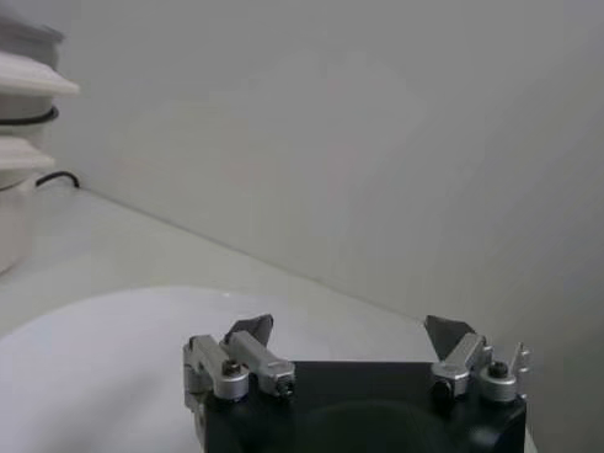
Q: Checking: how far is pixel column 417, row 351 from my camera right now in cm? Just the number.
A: 47.8
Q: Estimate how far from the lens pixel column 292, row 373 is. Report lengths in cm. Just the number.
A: 14.7
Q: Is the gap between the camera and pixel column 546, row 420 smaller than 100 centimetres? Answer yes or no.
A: yes
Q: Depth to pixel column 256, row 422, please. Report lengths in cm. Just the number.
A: 13.0
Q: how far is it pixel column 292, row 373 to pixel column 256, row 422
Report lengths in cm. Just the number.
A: 2.2
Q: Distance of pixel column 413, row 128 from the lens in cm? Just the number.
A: 49.5
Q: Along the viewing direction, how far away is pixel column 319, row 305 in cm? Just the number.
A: 51.4
